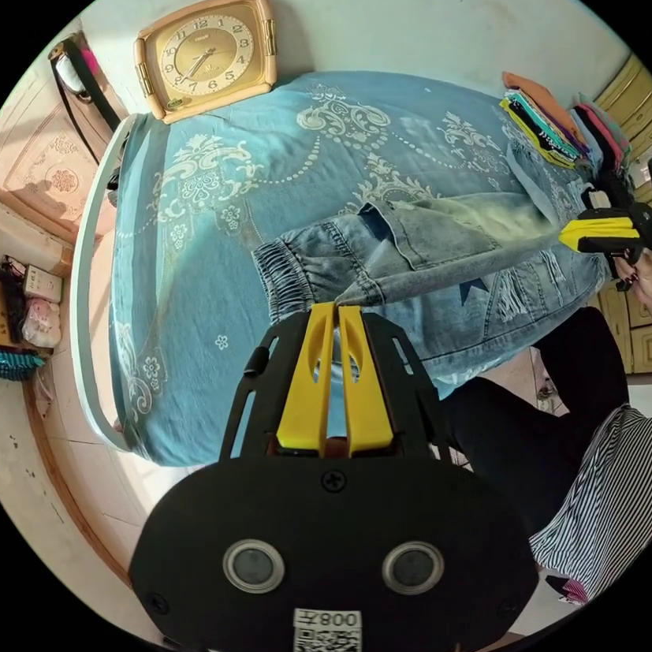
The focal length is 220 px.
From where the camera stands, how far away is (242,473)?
0.164ft

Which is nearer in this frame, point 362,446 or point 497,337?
point 362,446

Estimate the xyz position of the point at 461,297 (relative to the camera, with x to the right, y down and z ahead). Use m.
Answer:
(0.291, -0.059, 0.418)

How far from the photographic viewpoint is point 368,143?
18.30 inches

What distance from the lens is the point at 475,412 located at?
1.289 ft

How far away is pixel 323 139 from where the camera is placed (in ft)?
1.51

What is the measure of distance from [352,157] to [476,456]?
0.75 metres

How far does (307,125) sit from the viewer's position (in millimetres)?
462

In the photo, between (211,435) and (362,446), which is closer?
(362,446)

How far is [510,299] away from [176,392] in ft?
2.53

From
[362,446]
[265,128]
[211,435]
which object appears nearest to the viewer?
[362,446]

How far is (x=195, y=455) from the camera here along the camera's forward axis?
0.36 m

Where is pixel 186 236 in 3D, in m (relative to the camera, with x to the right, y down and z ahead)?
(-0.316, -0.195, 0.416)

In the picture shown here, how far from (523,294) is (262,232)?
64.8 centimetres

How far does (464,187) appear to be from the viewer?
45.9 cm

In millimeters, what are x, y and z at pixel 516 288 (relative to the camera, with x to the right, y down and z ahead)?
(480, -87, 424)

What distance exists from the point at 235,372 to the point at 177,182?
0.51 meters

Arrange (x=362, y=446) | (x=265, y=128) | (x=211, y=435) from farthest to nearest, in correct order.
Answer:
(x=265, y=128)
(x=211, y=435)
(x=362, y=446)

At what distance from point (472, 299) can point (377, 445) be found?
0.48m

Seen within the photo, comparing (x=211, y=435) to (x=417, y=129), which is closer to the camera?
(x=211, y=435)

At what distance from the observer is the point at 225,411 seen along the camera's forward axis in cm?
37.6

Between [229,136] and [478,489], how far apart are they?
77.5cm

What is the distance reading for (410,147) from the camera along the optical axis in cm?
47.1
